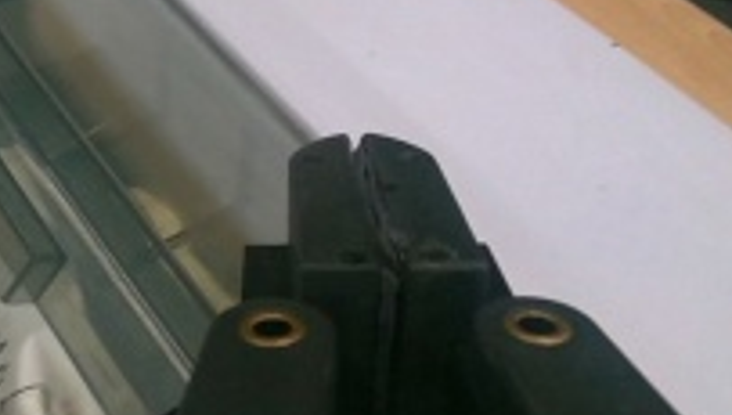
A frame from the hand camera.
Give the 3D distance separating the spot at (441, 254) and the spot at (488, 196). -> I get 210mm.
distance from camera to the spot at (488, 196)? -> 289mm from the camera.
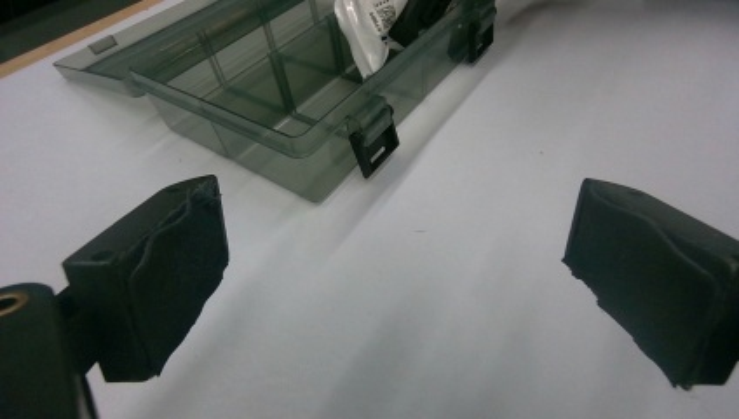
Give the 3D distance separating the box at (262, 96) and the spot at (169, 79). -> I get 66mm.
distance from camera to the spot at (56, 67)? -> 282mm from the camera.
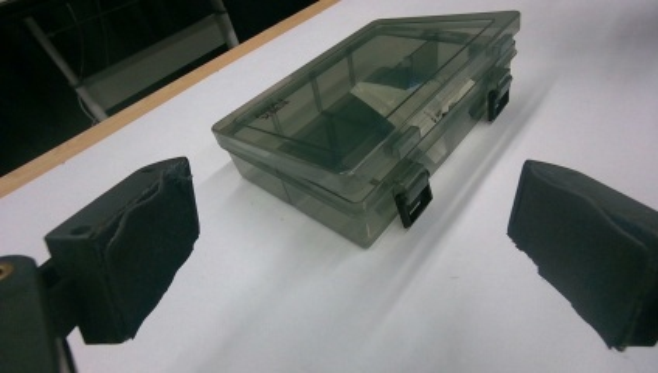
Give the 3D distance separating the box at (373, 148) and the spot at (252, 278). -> I get 103mm.
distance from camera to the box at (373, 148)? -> 164mm from the camera.
